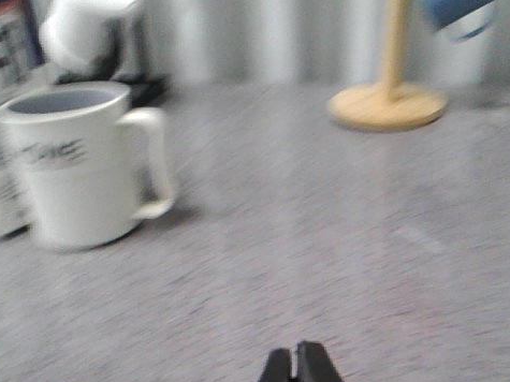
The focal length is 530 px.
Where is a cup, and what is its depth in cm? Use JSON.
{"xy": [67, 140], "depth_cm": 33.9}
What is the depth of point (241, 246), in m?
0.376
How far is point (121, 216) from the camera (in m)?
0.385
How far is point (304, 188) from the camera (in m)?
0.455
